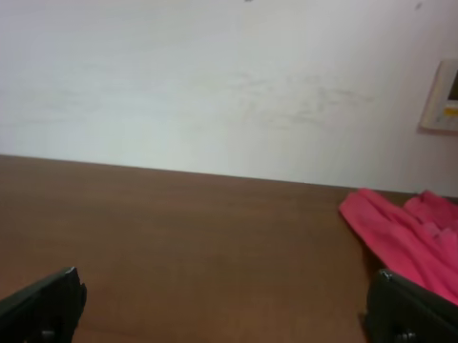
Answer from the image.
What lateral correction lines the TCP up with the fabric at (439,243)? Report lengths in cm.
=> 28.3 cm to the right
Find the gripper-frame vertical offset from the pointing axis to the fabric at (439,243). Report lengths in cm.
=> 18.7 cm down
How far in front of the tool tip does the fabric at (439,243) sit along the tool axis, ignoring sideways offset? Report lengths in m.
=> Approx. 0.262 m
